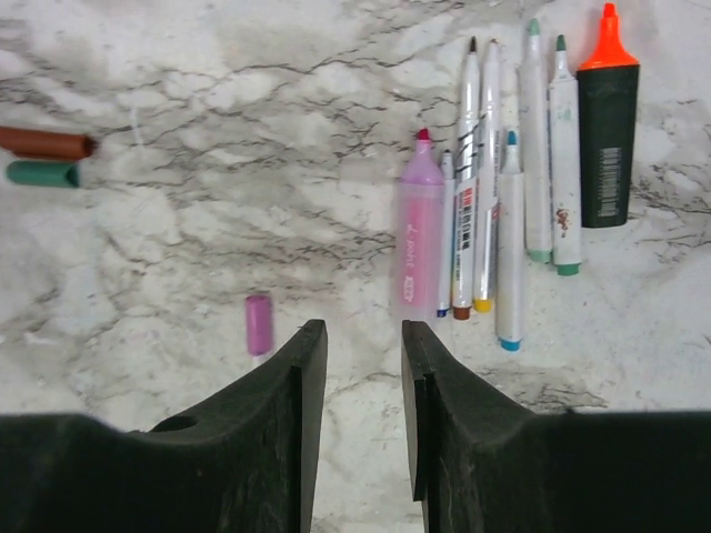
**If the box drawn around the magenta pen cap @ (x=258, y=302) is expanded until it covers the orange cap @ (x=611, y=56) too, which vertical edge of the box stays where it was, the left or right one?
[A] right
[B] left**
B

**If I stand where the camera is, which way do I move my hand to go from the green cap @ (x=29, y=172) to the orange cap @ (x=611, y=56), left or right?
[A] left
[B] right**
B

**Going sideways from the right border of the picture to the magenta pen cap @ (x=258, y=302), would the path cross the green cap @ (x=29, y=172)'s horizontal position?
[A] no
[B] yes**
A

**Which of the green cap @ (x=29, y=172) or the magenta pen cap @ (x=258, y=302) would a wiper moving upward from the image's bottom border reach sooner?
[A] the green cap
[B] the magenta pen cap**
B

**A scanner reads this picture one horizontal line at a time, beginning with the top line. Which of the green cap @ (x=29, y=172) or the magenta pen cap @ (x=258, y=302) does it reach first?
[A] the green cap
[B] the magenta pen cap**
A

